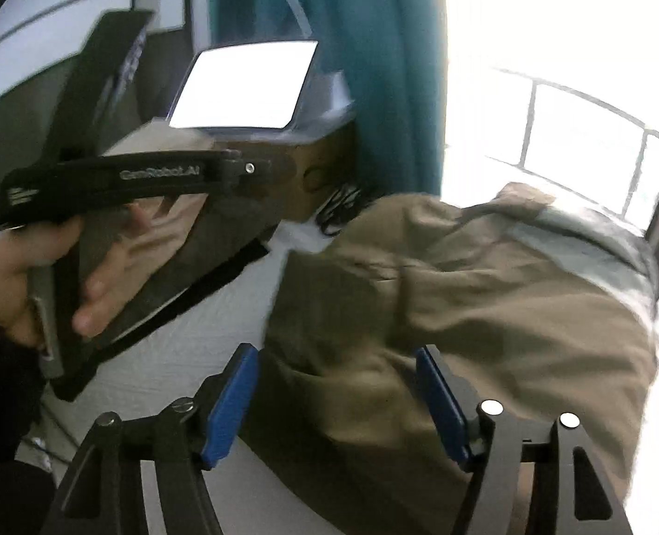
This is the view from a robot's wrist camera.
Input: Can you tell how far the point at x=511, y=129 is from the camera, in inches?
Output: 50.1 inches
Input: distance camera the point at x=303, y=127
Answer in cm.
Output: 37.0 centimeters
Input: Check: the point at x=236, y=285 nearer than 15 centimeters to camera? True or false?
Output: false
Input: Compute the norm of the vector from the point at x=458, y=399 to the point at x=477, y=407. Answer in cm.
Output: 0.7 centimeters
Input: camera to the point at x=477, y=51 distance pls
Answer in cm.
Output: 113.6 centimeters
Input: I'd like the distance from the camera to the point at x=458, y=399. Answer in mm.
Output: 73 millimeters
